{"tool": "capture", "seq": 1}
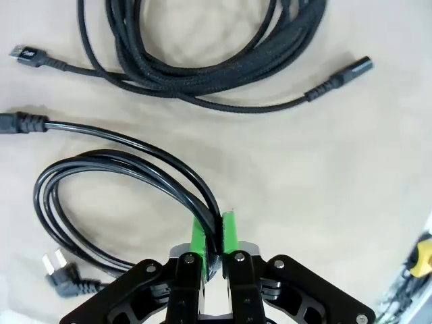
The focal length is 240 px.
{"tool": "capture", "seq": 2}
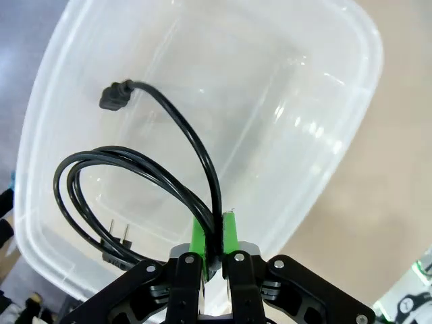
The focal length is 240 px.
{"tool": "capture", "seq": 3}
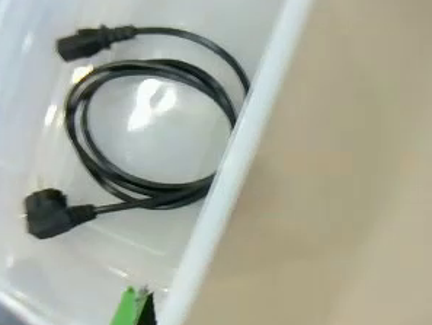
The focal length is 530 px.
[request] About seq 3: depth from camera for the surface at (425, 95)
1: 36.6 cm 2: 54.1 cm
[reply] 1
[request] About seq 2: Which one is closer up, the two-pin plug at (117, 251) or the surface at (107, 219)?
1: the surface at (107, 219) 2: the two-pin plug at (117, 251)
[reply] 2
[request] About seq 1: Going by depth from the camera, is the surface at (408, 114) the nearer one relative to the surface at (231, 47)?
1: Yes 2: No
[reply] 2
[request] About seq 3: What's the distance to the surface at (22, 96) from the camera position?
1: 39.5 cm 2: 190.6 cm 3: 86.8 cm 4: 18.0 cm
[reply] 1
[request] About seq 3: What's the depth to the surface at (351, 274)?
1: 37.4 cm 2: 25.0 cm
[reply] 1
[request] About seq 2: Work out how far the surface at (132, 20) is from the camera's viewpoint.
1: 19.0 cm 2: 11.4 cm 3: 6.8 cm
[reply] 1
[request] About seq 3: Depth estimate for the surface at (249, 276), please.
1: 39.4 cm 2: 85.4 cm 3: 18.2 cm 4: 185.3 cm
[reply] 1
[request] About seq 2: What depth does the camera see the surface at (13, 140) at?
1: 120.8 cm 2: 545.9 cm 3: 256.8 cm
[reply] 1
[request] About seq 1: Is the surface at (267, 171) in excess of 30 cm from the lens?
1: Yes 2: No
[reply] 2
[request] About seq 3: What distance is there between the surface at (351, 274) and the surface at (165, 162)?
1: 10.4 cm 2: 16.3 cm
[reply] 2
